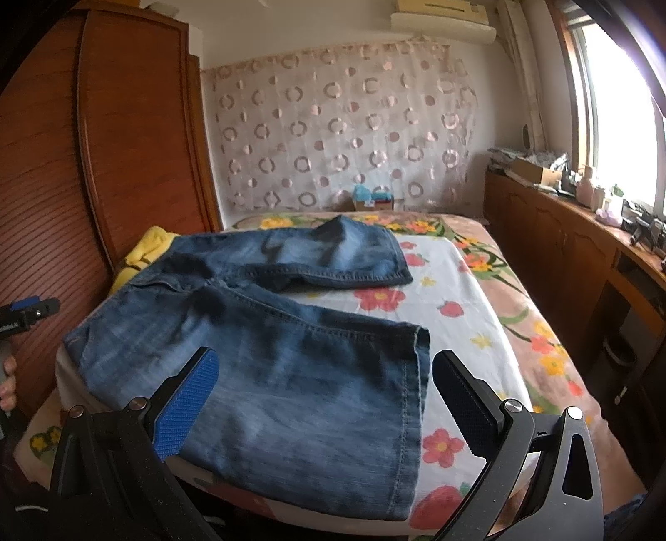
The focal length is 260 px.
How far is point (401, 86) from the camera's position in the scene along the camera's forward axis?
155.5cm

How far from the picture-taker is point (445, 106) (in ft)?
5.106

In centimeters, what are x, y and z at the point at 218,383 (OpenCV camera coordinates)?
(-10.7, 10.8, 22.6)

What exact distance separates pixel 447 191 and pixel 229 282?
2076 millimetres

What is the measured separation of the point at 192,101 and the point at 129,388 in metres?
1.509

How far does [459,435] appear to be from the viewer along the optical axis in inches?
6.29

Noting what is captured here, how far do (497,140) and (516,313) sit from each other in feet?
6.061

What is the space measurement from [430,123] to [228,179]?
1855mm

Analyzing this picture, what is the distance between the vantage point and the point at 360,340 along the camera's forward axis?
0.259 metres

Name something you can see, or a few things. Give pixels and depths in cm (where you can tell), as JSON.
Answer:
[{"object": "box", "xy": [372, 199], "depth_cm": 195.4}, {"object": "floral sheet", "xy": [478, 299], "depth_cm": 31.0}, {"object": "pants", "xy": [258, 358], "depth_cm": 25.9}, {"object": "wooden cabinet", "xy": [562, 241]}]

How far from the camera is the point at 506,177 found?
144.9 centimetres

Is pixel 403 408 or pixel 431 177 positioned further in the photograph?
pixel 431 177

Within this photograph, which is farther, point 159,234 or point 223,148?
point 223,148

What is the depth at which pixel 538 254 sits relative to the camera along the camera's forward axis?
3.808ft

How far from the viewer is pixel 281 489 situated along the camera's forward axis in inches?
4.89

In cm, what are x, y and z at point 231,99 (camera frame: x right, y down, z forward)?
(-83.8, -156.7, 176.7)

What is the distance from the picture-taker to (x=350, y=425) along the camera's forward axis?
0.592ft

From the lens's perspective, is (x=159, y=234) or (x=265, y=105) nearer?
(x=159, y=234)
